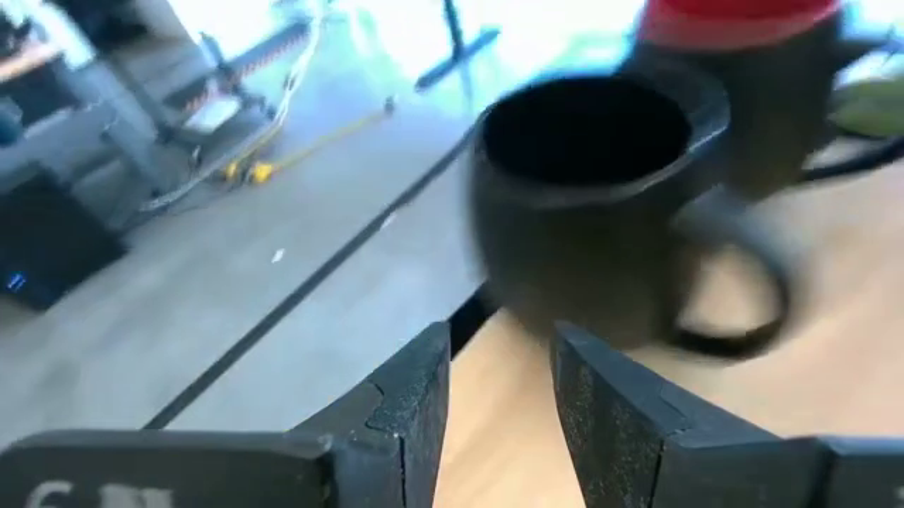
[request] Tell me: does a rightward step of the gripper take it away from the black-lined mug at (593, 198)? Return a boolean.
[reply] False
[request] Looking at the picture, is the red-lined mug at (735, 57) to the right or to the left of the fingertips?
[reply] Right.
[request] Vertically in the frame, which direction is the black-lined mug at (593, 198) from the red-lined mug at (735, 57): down or up?
[reply] Down.
